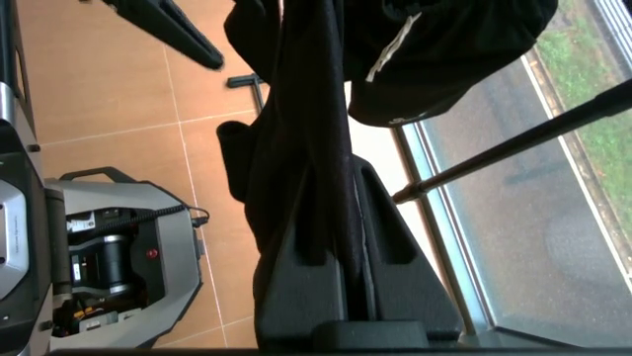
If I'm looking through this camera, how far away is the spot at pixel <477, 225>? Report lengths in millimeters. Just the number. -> 1353
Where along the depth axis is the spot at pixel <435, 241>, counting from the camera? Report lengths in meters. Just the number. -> 1.382
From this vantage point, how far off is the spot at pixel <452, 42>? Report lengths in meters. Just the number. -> 0.476
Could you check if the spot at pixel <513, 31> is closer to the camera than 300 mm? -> nope
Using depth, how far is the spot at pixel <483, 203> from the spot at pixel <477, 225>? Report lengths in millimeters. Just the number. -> 114
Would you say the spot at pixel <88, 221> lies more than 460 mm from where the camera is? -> yep
